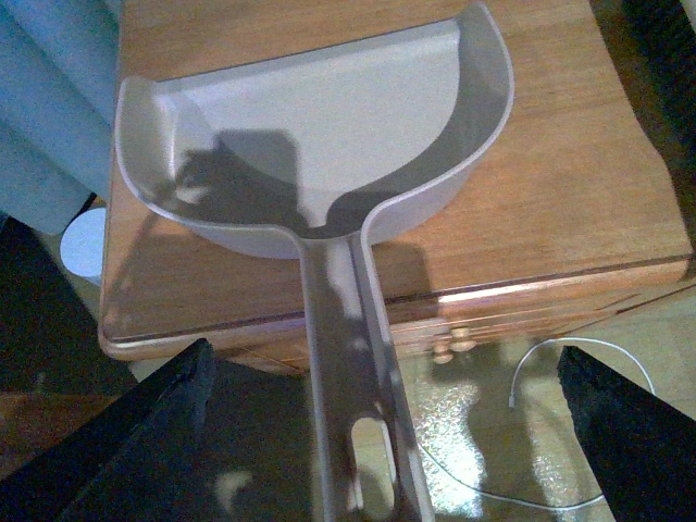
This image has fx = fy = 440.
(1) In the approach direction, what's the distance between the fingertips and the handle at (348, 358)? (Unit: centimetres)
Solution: 4.9
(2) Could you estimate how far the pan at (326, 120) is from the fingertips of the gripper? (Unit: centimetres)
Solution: 21.7
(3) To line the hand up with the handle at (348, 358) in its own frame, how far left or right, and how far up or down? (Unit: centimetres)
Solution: 0.8 to the left, 4.4 down
